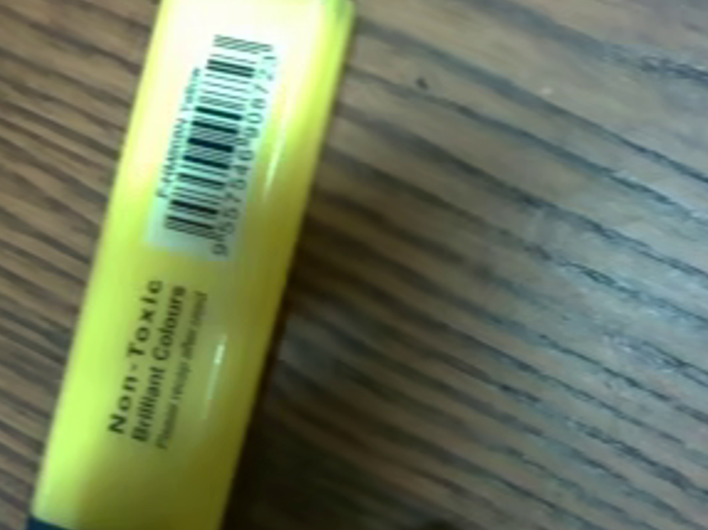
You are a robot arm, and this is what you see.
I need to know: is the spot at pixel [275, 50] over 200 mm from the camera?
No.
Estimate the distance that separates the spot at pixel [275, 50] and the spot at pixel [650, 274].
Just about 58 mm.
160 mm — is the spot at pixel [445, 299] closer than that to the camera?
Yes.
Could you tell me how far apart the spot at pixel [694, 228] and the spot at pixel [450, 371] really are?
approx 37 mm
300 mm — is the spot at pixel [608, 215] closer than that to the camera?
Yes.
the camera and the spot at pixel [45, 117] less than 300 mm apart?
Yes.
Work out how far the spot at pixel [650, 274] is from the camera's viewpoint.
About 111 mm.
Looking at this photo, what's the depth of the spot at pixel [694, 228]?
Estimated at 111 mm.
